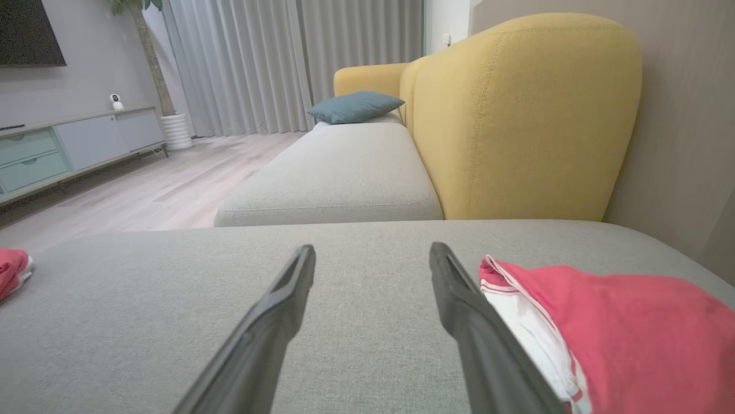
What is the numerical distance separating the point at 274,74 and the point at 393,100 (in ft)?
7.929

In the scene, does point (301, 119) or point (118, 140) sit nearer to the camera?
point (118, 140)

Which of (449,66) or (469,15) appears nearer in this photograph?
(449,66)

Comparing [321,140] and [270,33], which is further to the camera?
[270,33]

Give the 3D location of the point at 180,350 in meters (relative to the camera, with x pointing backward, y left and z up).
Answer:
(-0.247, 0.172, -0.131)

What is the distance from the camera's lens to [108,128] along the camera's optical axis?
7.379ft

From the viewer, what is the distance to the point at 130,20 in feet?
9.412

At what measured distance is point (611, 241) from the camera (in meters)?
0.389

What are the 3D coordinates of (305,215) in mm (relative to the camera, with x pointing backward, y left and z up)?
(-654, 141, -20)

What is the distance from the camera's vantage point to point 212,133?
388.3 cm

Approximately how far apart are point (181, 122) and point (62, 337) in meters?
3.445

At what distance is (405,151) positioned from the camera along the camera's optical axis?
0.993 metres

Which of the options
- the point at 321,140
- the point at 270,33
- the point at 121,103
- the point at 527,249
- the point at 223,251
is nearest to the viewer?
the point at 527,249

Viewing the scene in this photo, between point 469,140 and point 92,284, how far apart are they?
2.066ft

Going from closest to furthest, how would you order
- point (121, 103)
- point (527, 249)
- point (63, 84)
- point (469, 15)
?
point (527, 249) < point (469, 15) < point (63, 84) < point (121, 103)

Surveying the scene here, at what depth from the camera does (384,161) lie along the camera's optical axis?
2.808 ft

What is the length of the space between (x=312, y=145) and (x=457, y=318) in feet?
3.544

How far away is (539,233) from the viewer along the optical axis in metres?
0.414

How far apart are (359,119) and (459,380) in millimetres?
1620

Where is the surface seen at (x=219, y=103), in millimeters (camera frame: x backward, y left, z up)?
(-3729, 1889, 1317)

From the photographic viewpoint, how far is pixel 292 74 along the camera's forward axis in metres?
3.544

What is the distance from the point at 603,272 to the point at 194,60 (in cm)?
440.9

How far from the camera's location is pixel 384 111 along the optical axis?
1.761 metres
